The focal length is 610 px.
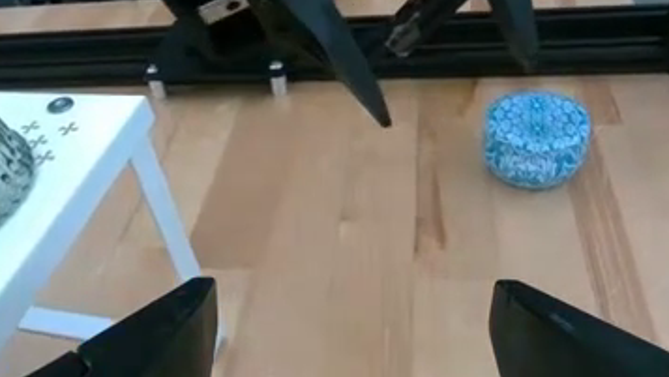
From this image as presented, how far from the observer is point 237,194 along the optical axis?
16.25 inches

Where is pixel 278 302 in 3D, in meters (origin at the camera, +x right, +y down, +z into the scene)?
(-0.032, 0.064, 0.340)

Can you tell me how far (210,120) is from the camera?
0.482 metres

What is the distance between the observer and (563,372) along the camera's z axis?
83mm

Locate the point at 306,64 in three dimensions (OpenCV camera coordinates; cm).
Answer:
(-2.4, -10.2, 50.1)

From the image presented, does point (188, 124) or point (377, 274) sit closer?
point (377, 274)

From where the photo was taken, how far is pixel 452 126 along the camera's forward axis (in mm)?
451

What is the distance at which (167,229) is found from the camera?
0.836ft

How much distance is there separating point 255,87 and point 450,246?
0.236 metres

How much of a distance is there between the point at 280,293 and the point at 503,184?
0.162m

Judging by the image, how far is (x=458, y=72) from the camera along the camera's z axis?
1.624 ft

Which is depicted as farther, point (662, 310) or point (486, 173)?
point (486, 173)

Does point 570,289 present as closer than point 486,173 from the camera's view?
Yes

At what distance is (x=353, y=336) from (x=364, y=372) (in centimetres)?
2.2

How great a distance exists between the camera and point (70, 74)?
1.778 feet

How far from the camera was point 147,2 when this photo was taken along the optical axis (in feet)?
2.198

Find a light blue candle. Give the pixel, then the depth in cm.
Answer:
[538,137], 37.2 cm

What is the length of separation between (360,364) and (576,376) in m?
0.236
